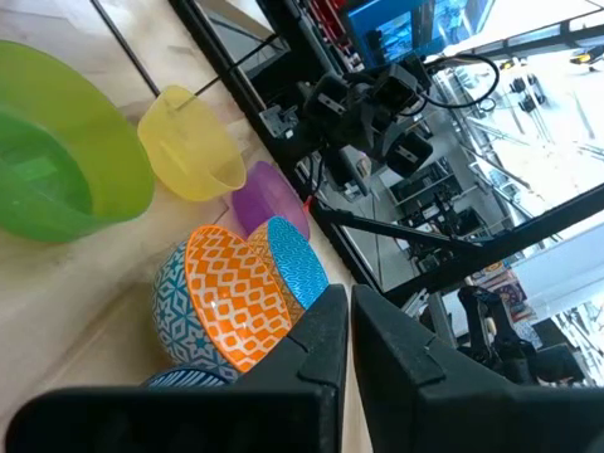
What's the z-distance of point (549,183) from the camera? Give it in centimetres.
Close to 381.4 cm.
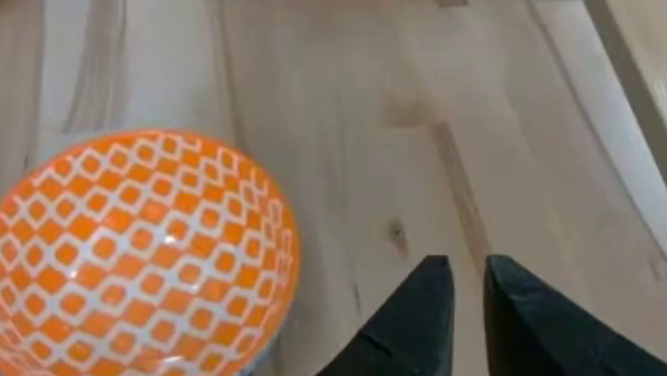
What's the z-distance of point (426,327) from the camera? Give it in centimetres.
Close to 7.6 cm.
